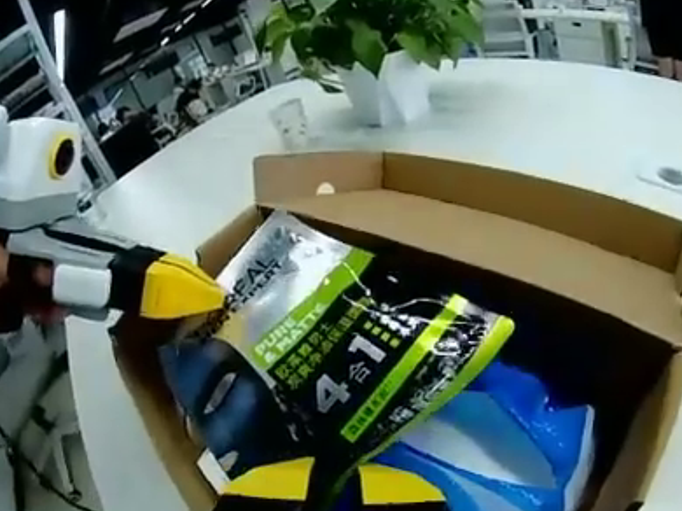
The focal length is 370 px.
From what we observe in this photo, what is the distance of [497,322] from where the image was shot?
123 mm

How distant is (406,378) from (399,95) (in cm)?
56.1

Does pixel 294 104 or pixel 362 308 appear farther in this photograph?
pixel 294 104

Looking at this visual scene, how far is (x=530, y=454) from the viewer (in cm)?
11.6

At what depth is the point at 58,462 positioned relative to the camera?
3.436 feet

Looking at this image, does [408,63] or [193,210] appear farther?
[193,210]

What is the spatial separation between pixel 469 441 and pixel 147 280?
0.554 ft

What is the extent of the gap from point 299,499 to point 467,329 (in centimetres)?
8.2

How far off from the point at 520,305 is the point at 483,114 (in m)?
0.506

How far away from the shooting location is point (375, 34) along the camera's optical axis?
1.471ft

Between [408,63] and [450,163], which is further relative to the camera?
[408,63]

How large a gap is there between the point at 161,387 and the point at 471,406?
0.197m

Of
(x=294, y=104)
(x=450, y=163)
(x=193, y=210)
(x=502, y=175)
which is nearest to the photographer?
(x=502, y=175)

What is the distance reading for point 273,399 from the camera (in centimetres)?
14.4

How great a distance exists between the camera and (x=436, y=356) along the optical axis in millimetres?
124

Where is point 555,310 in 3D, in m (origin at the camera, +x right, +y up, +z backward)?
(0.089, -0.021, -0.134)

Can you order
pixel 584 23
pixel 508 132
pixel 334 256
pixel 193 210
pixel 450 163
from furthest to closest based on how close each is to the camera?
pixel 584 23 > pixel 193 210 > pixel 508 132 > pixel 450 163 > pixel 334 256

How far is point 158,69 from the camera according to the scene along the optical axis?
17.489 ft

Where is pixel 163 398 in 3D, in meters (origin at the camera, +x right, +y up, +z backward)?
(-0.113, -0.089, -0.203)

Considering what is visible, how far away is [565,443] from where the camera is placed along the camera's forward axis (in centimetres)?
11.5

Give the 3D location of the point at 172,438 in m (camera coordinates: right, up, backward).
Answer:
(-0.086, -0.092, -0.158)

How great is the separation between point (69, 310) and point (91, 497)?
1438 millimetres

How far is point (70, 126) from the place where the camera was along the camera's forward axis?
168 mm
